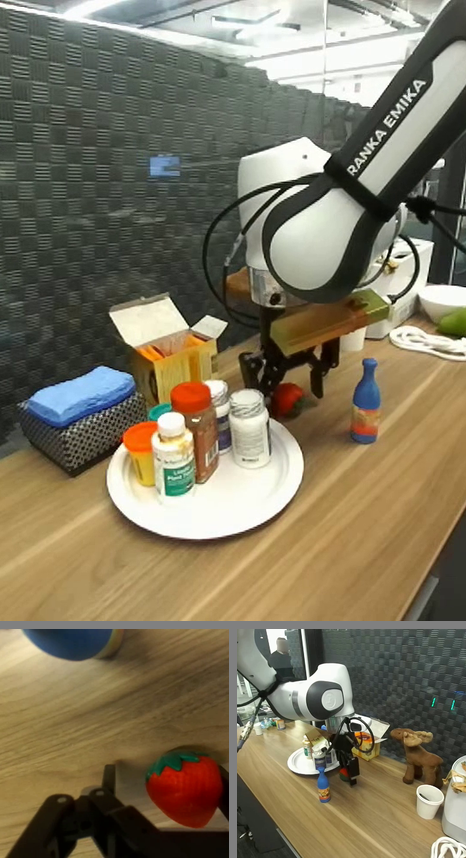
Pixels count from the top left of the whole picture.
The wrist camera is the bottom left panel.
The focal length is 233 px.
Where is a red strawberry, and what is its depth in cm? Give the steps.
Location: (185, 791)
Edge pixels: (151, 766), (218, 803)
Span in pixels = √((218 − 151)² + (803 − 766)²) = 77 px
Real span ≈ 4.4 cm
Depth = focal length × real span ÷ span in pixels = 233 × 4.4 ÷ 77 = 13.3 cm
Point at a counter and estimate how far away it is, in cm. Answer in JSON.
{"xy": [43, 734], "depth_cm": 17.4}
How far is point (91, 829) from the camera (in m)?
0.117
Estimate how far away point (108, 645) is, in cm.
10.2
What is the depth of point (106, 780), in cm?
13.6
